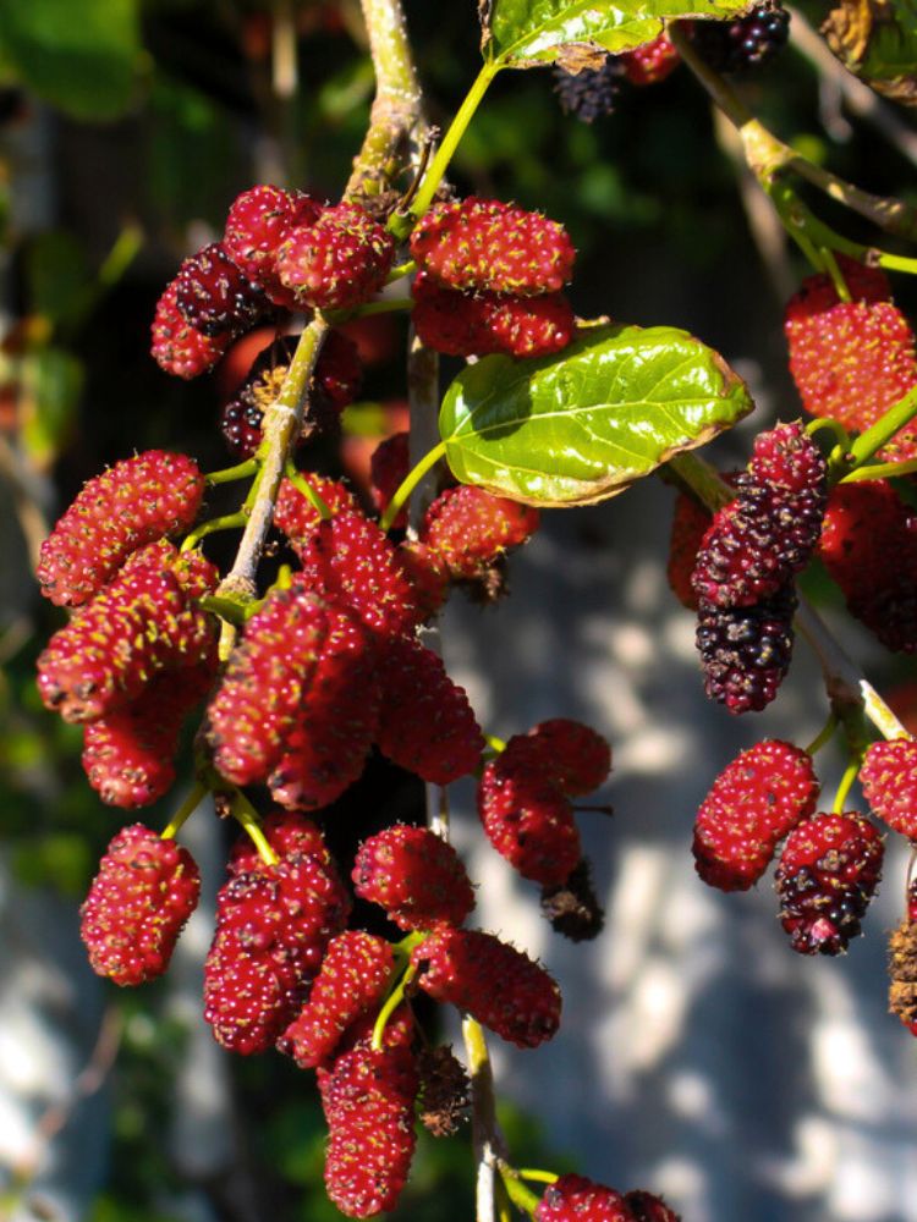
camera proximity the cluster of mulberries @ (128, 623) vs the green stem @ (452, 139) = cluster of mulberries
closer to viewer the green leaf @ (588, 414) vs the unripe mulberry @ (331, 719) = unripe mulberry
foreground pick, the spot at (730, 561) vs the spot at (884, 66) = spot at (730, 561)
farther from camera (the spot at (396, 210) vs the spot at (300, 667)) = spot at (396, 210)
